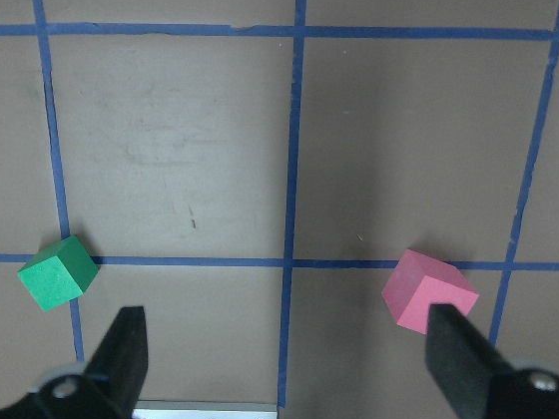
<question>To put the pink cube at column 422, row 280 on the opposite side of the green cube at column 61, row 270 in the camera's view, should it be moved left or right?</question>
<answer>left</answer>
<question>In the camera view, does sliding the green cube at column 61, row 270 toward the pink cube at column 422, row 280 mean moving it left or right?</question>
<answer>right</answer>
